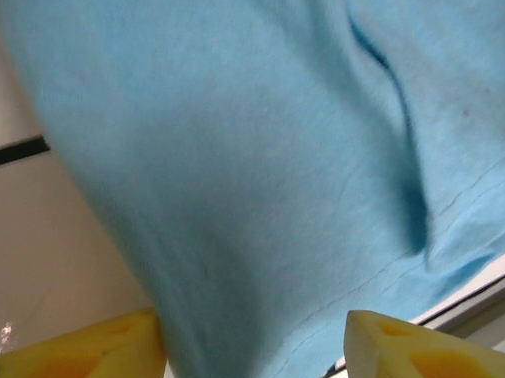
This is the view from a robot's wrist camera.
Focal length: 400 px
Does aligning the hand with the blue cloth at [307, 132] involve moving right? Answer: yes
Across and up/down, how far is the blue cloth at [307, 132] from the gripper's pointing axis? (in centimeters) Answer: right by 1.4; up by 3.7
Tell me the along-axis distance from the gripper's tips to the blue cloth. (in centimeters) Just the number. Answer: 3.5
